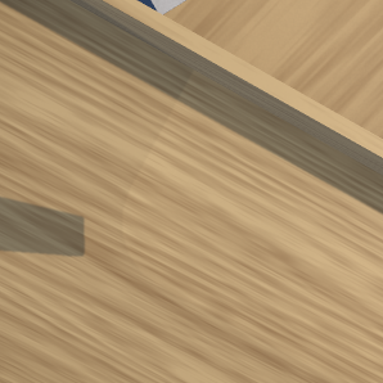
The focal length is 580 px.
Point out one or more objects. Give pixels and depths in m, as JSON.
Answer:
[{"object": "bin", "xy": [143, 265], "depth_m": 0.226}]

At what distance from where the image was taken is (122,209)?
22.3 cm

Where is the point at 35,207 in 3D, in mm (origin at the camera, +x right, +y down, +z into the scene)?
(-60, 6, 223)

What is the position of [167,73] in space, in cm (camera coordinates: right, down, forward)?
(-0.9, -4.3, 21.6)

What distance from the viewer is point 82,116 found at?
0.22m

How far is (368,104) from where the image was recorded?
0.725ft

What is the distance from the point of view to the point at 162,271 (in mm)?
226

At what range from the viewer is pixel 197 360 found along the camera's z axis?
0.23 m

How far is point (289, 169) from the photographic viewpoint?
0.725 ft

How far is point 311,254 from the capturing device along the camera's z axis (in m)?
0.23

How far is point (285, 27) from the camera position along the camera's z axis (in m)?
0.22
